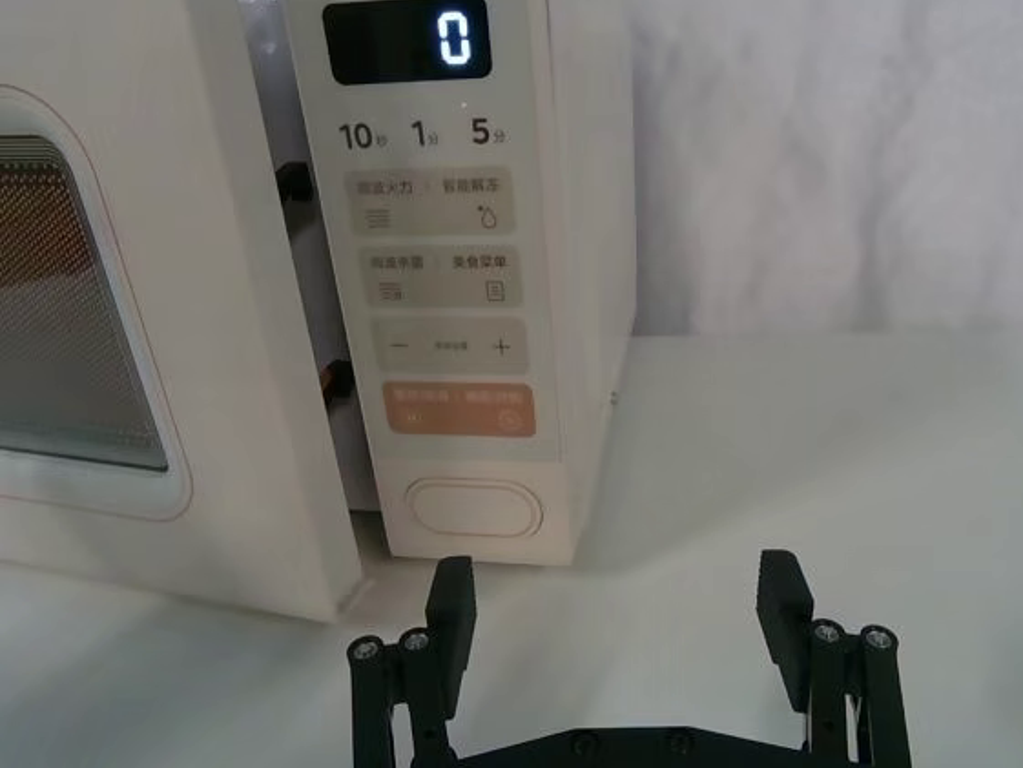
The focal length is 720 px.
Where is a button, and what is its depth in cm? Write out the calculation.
Location: (451, 506)
Opposite edges: (406, 504), (541, 511)
Size in the image = sqrt((541 - 406)**2 + (511 - 504)**2) = 135 px
Actual size ~ 5.6 cm
Distance from the camera = focal length * actual size / size in the image = 720 * 5.6 / 135 = 29.9 cm
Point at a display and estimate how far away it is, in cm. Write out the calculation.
Location: (414, 39)
Opposite edges: (328, 46), (487, 35)
Size in the image = sqrt((487 - 328)**2 + (46 - 35)**2) = 159 px
Actual size ~ 5.1 cm
Distance from the camera = focal length * actual size / size in the image = 720 * 5.1 / 159 = 23.1 cm
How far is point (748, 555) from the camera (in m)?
0.315
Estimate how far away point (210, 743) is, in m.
0.243
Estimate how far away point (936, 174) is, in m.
0.542
